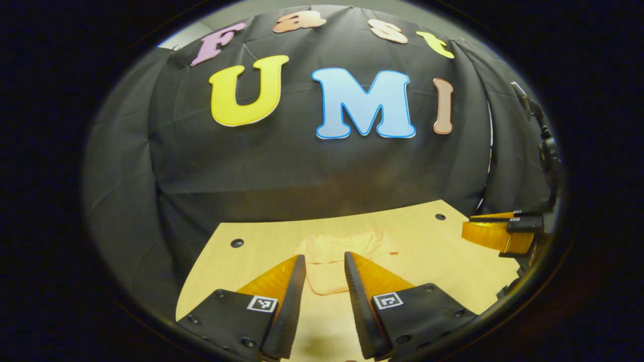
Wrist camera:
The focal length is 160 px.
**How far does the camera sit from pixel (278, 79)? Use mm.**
498 millimeters

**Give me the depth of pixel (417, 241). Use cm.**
46.8 centimeters

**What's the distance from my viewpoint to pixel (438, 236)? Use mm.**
460 millimeters

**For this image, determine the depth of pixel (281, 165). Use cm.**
60.6 centimeters

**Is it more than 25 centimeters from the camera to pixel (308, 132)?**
Yep

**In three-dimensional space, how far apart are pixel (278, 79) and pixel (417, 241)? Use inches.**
34.6 inches

